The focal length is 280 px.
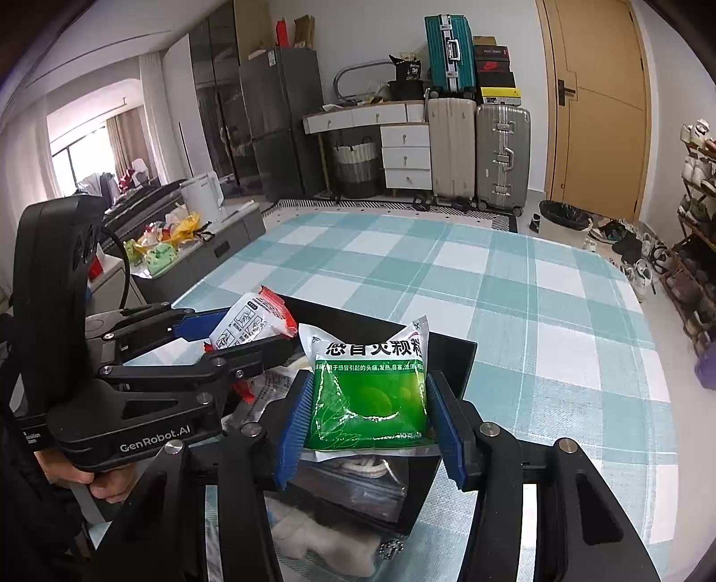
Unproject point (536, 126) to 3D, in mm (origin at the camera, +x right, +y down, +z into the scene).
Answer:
(1218, -1357, 1417)

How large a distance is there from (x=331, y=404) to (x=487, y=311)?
9.09 inches

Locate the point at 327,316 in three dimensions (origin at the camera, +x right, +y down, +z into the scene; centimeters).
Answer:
(-3.3, 0.5, 20.4)

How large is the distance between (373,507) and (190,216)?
1.075 metres

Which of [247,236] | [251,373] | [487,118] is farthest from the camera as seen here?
[487,118]

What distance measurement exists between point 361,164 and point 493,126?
3.200ft

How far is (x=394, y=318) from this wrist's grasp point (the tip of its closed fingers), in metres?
0.168

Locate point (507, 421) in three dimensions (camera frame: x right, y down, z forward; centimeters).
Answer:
(10.8, 8.8, 18.6)

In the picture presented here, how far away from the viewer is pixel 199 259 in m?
0.824

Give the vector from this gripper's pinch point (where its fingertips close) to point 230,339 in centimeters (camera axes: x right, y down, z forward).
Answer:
(-8.9, -1.9, 2.5)

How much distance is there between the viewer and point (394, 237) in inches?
17.40

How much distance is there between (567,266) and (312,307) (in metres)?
0.373

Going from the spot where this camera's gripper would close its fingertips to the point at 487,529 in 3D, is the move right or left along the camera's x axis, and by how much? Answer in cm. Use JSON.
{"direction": "right", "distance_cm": 2.4}

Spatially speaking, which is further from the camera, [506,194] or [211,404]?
[506,194]

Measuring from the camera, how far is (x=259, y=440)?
0.070 meters

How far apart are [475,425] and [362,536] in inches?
4.33

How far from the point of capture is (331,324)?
20.6 cm

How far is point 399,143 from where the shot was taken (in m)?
1.597

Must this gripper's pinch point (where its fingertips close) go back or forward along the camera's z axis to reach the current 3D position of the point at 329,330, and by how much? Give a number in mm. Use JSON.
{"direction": "forward", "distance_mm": 82}

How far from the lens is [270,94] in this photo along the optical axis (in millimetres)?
1579

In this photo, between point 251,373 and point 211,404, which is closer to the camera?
point 211,404

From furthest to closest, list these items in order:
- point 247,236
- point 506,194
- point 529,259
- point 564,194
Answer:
point 564,194 > point 506,194 > point 247,236 > point 529,259

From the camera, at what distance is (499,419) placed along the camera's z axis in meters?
0.189

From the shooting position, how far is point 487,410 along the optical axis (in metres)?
0.197

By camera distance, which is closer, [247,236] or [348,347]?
[348,347]

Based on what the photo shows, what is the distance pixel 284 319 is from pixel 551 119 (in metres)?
2.277

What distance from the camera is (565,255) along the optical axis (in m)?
0.360
